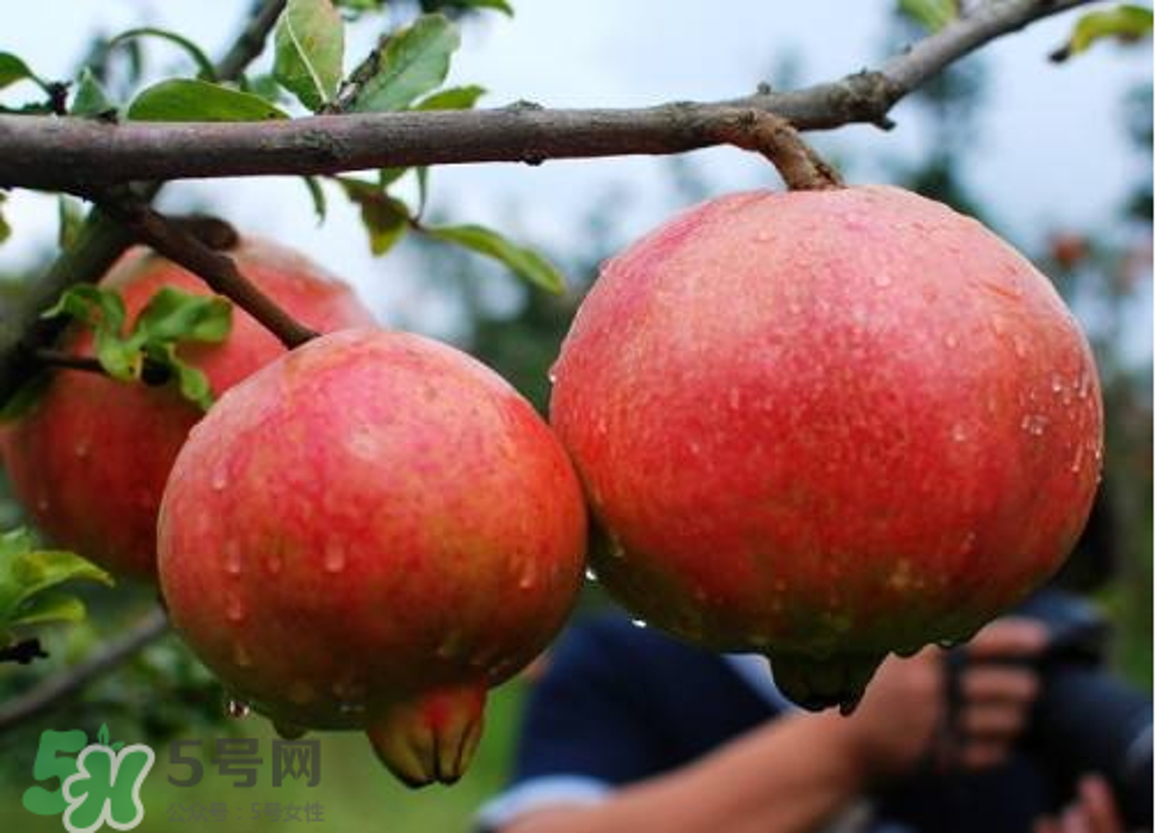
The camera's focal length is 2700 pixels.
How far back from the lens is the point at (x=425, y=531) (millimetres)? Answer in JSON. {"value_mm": 495}
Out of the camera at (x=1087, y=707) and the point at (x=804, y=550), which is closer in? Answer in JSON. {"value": "point at (x=804, y=550)"}
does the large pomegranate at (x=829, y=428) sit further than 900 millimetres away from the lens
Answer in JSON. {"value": false}
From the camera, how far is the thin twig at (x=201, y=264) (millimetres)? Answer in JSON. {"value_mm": 564}
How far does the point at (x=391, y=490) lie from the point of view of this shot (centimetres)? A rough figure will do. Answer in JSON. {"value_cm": 50}
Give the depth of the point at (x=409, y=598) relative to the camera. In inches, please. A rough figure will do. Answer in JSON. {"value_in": 19}
